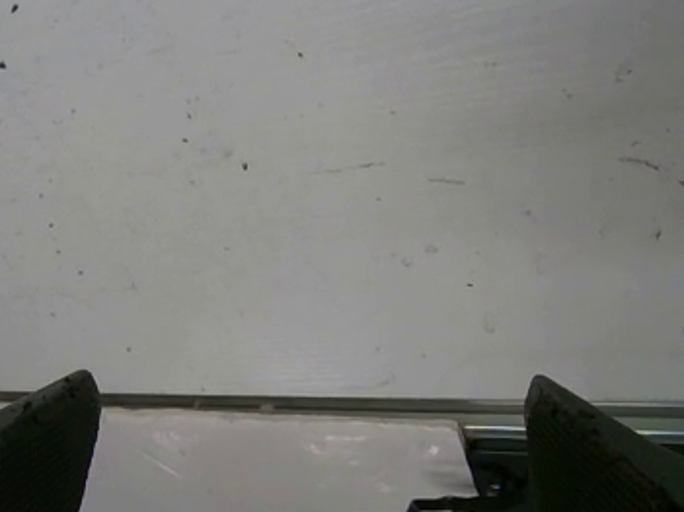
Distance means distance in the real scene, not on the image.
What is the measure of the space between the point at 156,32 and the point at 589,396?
0.910 feet

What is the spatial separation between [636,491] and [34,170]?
15.35 inches

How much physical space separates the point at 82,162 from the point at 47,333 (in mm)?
164

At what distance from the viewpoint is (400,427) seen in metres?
0.452

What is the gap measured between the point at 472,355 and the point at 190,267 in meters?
0.163

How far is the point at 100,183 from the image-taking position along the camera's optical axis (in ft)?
1.332

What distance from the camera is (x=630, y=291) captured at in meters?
0.346

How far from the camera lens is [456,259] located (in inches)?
14.38

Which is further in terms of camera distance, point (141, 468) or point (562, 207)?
point (141, 468)

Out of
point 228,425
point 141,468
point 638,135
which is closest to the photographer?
point 638,135

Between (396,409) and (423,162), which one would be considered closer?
(423,162)

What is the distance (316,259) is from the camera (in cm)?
39.4

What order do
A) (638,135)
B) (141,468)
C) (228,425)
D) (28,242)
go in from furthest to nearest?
(141,468) → (228,425) → (28,242) → (638,135)

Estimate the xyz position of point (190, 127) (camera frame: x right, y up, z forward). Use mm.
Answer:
(-72, 60, 364)

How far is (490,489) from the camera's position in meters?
0.464

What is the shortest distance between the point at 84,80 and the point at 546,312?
0.247 m

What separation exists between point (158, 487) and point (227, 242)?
28.8cm

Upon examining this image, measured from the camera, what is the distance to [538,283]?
360 millimetres

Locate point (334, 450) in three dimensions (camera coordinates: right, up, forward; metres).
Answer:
(-0.005, -0.127, 0.491)

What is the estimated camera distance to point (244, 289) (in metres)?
0.424

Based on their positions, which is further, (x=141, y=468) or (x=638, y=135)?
(x=141, y=468)

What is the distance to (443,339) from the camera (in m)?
0.403

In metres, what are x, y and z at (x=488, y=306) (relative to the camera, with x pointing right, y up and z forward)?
(0.073, -0.025, 0.379)
